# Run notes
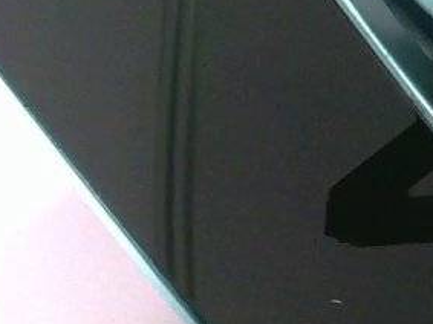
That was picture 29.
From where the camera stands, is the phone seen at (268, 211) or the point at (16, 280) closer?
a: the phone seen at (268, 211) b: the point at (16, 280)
a
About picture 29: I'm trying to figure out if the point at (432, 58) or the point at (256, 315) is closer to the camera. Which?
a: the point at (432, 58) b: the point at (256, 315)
a
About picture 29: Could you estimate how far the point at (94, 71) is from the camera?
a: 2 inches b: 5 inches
b
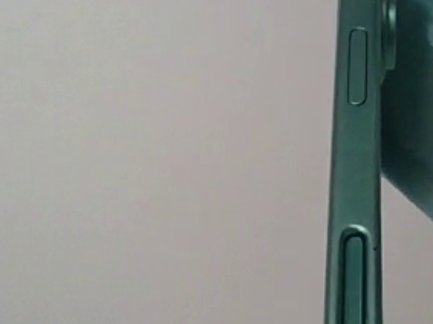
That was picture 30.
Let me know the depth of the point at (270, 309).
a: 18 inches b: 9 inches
a
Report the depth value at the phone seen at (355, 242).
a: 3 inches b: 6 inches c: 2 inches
a
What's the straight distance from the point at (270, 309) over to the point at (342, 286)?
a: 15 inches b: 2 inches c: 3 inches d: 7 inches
a
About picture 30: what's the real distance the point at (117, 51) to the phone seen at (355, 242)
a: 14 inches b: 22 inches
a
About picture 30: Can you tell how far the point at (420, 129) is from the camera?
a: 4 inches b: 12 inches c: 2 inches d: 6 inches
d
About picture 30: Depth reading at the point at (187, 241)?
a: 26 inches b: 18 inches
b
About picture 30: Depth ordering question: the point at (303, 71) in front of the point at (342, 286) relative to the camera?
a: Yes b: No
b
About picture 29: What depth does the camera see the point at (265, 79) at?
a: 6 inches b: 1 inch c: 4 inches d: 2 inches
c
